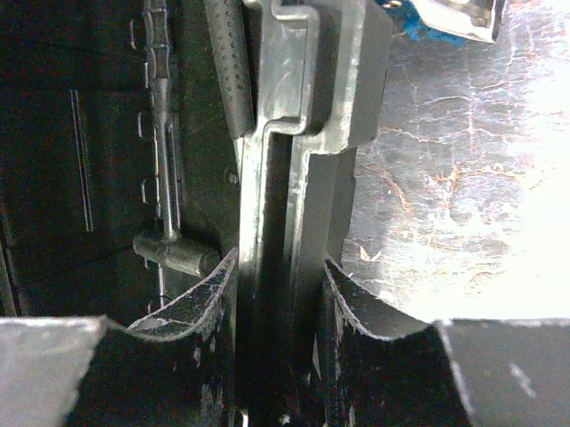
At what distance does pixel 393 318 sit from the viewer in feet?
0.252

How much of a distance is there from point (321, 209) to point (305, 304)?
0.032 metres

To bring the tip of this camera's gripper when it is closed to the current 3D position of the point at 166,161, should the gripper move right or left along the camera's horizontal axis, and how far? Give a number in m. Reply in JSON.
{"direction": "left", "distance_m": 0.072}

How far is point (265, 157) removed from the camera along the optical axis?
0.332 feet

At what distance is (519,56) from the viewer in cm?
13.5

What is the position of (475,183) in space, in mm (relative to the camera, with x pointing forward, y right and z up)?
(154, 85, 14)

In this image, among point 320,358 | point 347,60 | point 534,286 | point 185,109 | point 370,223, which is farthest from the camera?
point 185,109

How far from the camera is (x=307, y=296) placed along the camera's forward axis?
0.116 meters

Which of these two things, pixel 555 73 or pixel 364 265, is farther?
pixel 364 265

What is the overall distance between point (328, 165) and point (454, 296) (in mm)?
109

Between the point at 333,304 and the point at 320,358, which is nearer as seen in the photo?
the point at 333,304

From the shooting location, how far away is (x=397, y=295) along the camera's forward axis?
0.188m

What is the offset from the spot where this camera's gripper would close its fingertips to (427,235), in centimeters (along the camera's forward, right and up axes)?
(2.2, 7.3, 0.7)

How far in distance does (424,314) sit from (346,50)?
5.63 inches

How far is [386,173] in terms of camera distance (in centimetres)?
17.6

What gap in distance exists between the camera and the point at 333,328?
101mm

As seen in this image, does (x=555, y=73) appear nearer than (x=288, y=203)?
No

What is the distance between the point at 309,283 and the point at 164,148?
15.0cm

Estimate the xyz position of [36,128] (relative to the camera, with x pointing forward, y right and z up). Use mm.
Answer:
(170, -122, 43)

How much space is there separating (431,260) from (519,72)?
0.293ft

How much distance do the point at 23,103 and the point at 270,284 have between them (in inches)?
5.94

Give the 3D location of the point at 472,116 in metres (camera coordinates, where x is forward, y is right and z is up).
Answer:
(0.149, 0.081, 0.042)

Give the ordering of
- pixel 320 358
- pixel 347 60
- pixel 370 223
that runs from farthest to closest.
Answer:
pixel 370 223 > pixel 320 358 > pixel 347 60

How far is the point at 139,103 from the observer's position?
215 millimetres

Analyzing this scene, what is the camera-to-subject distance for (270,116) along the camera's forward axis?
0.322 feet

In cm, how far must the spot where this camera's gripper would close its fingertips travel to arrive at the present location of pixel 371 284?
7.2

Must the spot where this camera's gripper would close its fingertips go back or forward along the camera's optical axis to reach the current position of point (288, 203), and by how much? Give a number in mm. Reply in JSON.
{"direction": "back", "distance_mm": 43}
